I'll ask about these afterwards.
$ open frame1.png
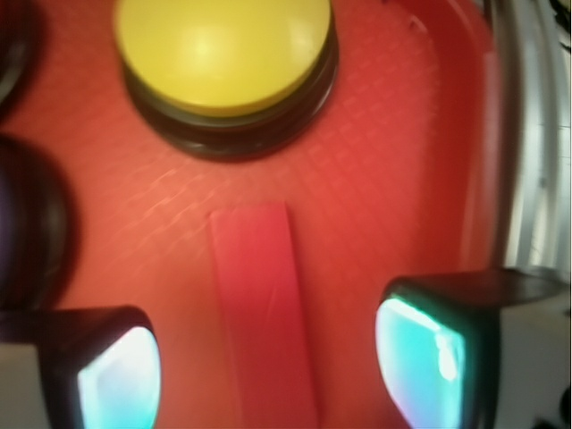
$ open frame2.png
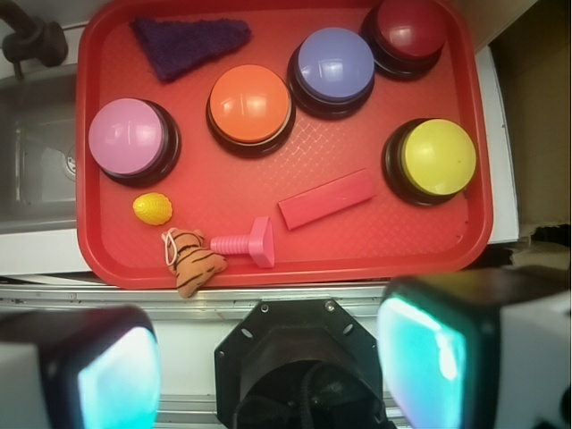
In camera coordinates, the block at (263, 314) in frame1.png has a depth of 10.6 centimetres.
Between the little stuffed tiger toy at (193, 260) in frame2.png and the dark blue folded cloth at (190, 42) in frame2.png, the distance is 22.1 centimetres.
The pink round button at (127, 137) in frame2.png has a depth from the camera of 26.7 centimetres.
